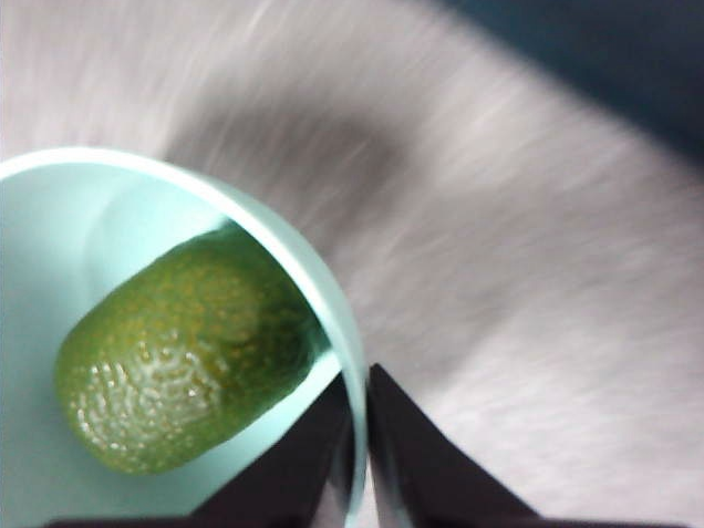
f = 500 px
**Question:** Please give distance of the spot at (x=673, y=493) from the spot at (x=224, y=145). I need it in cm. Just the number.
**Answer:** 18.1

**Question:** depth of the spot at (x=224, y=145)
I need it in cm. Just the number.
**Answer:** 15.9

**Question:** Farther one, the spot at (x=146, y=112) or the spot at (x=180, y=246)?
**Answer:** spot at (x=146, y=112)

